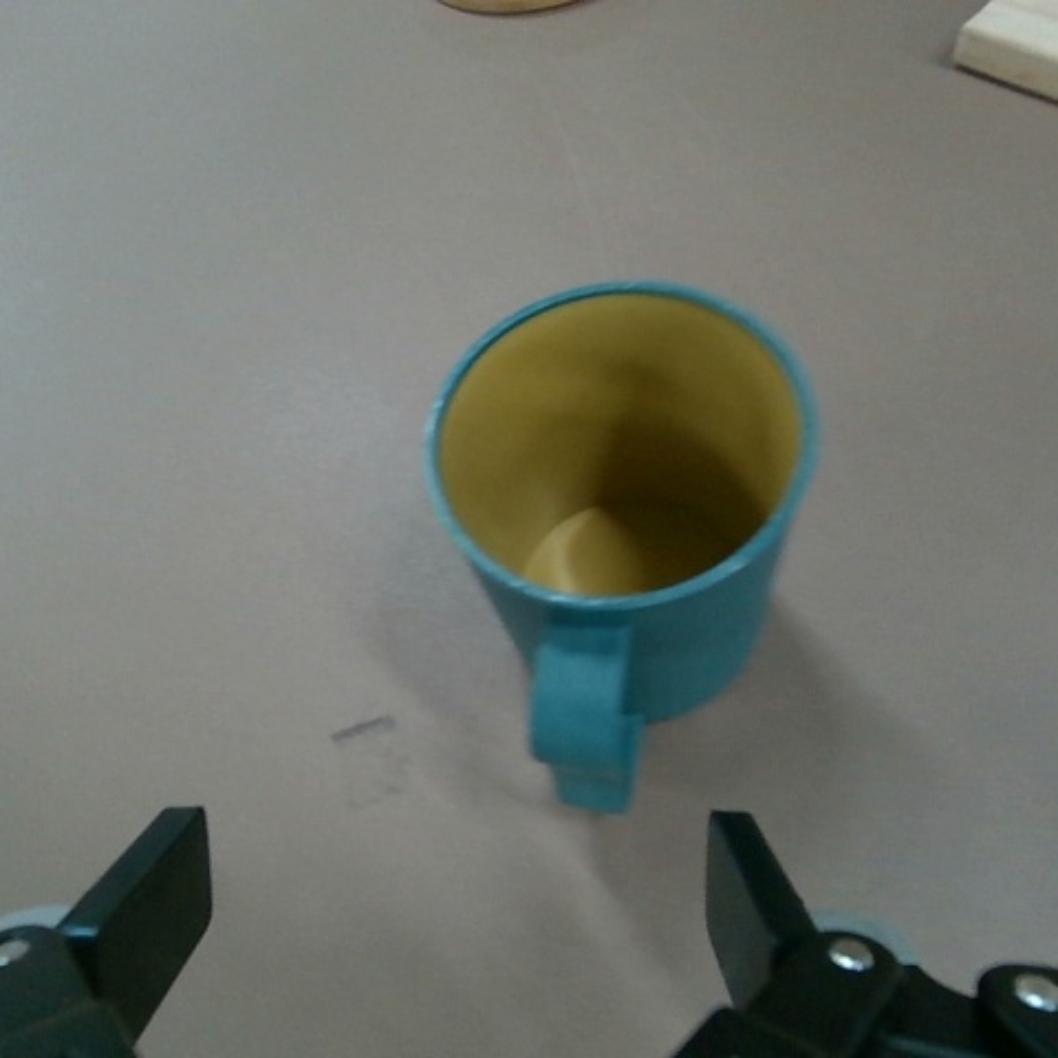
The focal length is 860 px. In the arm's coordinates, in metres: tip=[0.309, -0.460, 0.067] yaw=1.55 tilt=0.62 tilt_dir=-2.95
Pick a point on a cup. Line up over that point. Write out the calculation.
Cup: at (624, 435)
Where the gripper would land: (519, 907)
Error right in the picture ≈ 0.040 m
Error up in the picture ≈ 0.120 m
Picture right, in the arm's axes = (cos(yaw), sin(yaw)) = (cos(1.55), sin(1.55)) = (0.021, 1.000)
Picture up, in the arm's axes = (-sin(yaw), cos(yaw)) = (-1.000, 0.021)
Move = error right × picture right + error up × picture up = 0.040 × (0.021, 1.000) + 0.120 × (-1.000, 0.021) = (-0.119, 0.043) m
New position = tip + move = (0.309, -0.460) + (-0.119, 0.043) = (0.190, -0.417) m
Length of the move = √((-0.119)² + 0.043²) = 0.127 m
Lined up before moving (within 0.02 m)? 0.127 ≥ 0.02, so no
